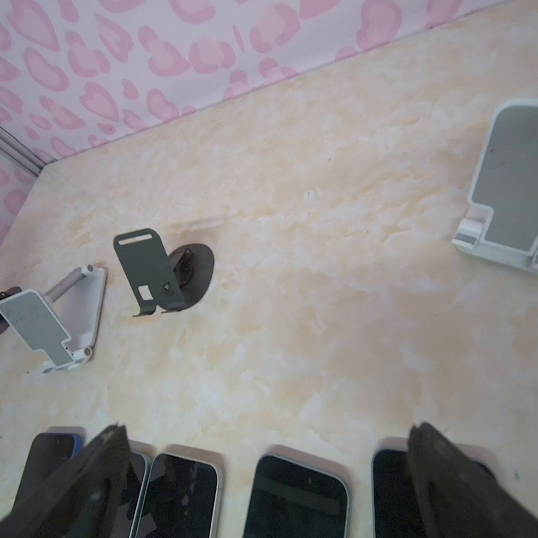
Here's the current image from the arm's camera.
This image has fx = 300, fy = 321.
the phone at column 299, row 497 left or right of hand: right
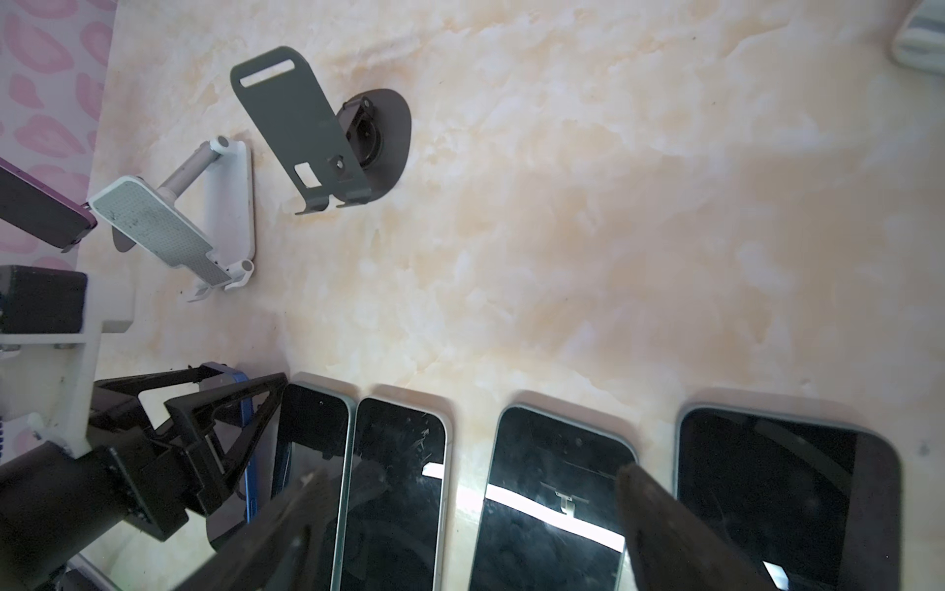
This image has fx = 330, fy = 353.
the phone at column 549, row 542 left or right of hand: right
